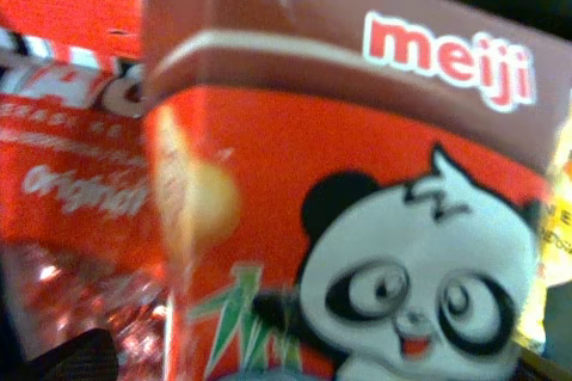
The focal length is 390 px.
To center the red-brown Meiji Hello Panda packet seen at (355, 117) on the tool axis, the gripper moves 11 millimeters to the right and 59 millimeters up.
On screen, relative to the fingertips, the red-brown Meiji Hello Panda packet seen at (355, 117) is higher.
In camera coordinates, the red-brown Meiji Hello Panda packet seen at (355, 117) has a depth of 61 millimeters.
